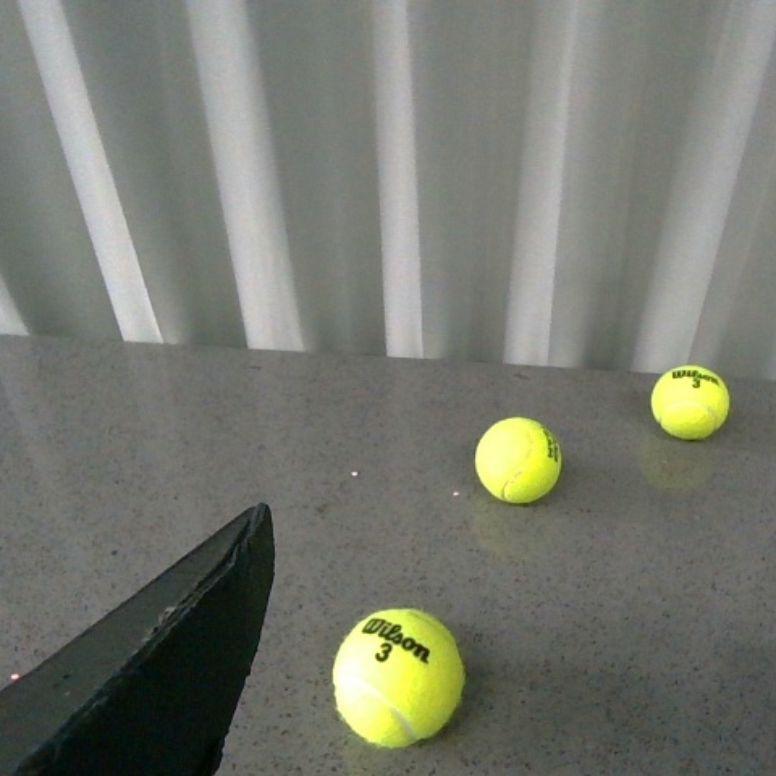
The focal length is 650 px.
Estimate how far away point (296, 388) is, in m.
0.64
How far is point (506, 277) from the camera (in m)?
0.67
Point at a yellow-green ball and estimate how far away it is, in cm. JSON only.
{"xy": [691, 395], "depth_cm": 57.5}
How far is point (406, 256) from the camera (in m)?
0.65
